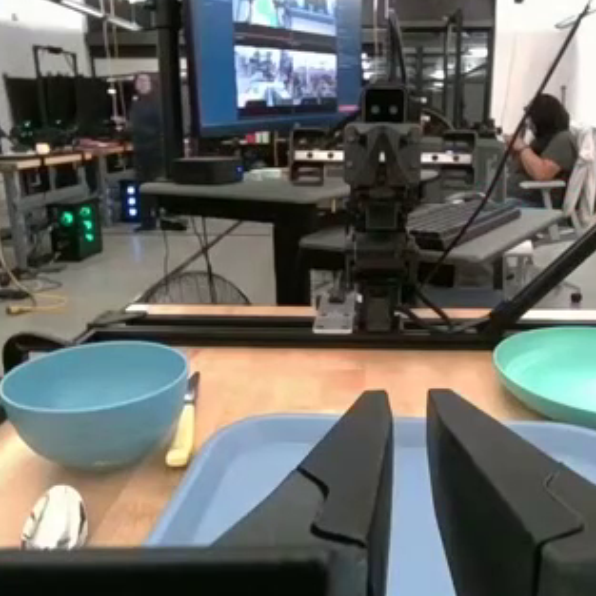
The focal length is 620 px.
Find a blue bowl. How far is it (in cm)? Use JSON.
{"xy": [75, 421], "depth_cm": 45.9}
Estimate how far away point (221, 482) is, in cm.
49.8
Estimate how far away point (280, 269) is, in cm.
126.0
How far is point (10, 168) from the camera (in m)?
4.412
